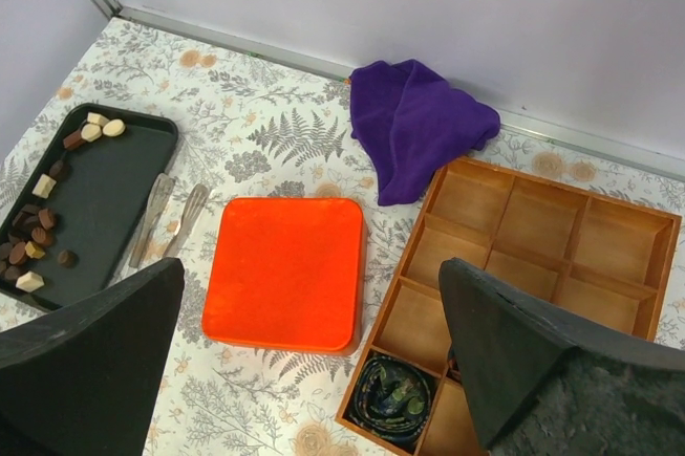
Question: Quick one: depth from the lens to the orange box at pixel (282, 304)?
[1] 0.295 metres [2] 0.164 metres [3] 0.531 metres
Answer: [3]

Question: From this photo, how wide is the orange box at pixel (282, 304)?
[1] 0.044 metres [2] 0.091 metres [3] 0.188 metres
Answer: [3]

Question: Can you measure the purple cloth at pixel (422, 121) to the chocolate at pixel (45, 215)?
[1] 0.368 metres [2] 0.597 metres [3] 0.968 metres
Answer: [2]

